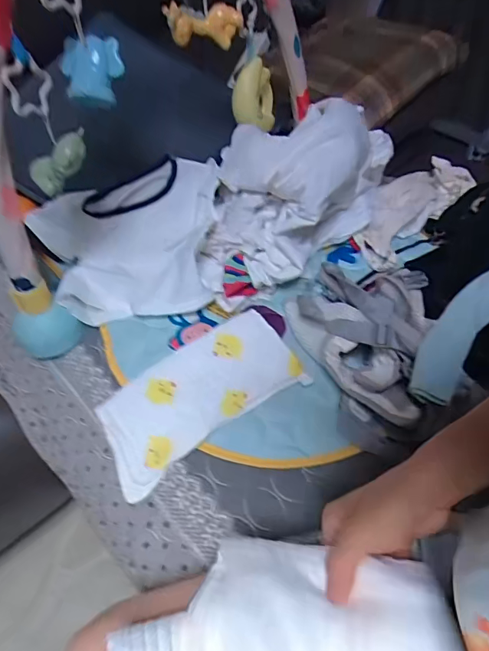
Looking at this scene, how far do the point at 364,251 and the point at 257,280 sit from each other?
0.649 feet

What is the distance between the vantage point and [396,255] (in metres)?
0.703

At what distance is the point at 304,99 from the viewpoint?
0.739 m

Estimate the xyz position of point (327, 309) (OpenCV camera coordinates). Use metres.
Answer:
(0.111, -0.021, 0.597)

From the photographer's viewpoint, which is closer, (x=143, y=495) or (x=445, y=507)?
(x=445, y=507)

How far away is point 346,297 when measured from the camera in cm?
62.8

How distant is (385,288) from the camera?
596mm

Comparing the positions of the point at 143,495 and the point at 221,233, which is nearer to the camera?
the point at 143,495

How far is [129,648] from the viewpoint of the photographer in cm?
30.0

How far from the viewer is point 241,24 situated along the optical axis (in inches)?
24.15

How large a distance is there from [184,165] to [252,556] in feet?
1.921

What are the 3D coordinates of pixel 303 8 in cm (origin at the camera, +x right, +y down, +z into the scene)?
(15.5, -83.9, 117.8)

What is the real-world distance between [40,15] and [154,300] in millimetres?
352

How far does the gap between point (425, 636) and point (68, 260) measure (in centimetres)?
67.1

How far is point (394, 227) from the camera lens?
768mm

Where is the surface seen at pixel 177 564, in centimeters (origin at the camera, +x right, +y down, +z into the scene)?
(-7.2, 25.8, 48.1)

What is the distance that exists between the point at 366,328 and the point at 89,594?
0.726 meters

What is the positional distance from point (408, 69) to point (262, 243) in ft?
1.535

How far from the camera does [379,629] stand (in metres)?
0.306

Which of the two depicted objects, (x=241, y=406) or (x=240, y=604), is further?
(x=241, y=406)

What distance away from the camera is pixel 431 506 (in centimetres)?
34.9

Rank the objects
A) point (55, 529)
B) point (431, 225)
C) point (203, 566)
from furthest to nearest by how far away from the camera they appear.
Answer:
1. point (55, 529)
2. point (431, 225)
3. point (203, 566)

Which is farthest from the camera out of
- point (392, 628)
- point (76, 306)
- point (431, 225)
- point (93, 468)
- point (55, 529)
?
point (55, 529)
